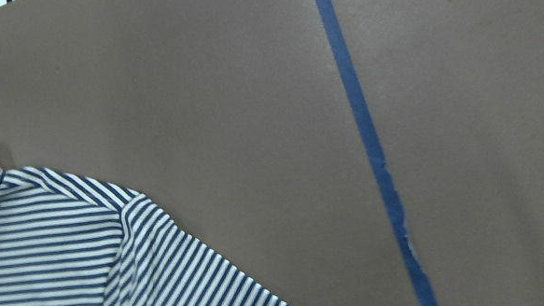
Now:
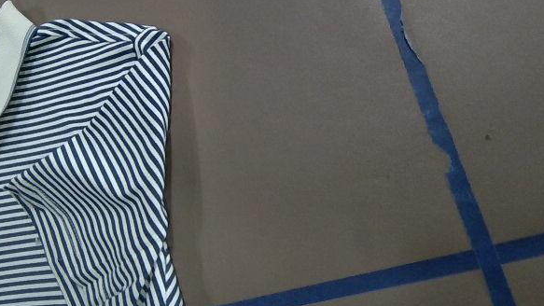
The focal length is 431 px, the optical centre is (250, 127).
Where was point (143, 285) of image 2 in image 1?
out of view
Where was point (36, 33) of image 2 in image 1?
[3, 180]
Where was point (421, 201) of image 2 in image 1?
out of view
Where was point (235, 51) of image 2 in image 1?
[233, 235]
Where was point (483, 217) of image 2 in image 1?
out of view
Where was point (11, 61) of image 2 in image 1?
out of view
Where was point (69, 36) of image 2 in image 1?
[42, 187]
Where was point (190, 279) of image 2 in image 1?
out of view
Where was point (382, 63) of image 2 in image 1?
[387, 273]
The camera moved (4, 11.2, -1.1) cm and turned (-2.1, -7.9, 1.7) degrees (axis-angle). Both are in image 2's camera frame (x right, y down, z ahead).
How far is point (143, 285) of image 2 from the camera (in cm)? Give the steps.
In image 1: out of view, so can't triangulate
Estimated depth ≈ 28.3 cm
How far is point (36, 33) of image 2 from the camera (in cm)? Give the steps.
In image 1: (3, 180)
Lens distortion: small
Corrected for the turn = (3, 180) rotated by (2.1, 7.9, -1.7) degrees = (79, 167)
Shift in y = 167 - 33 = 134 px
Pixels from centre = 167 - 127 = 40 px
Depth = (focal length * move down - pixels from centre * move ahead) / shift = (431 * 11.2 - 40 * (-1.1)) / 134 = (4827.2 - (-44)) / 134 = 4871.2 / 134 = 36.4 cm
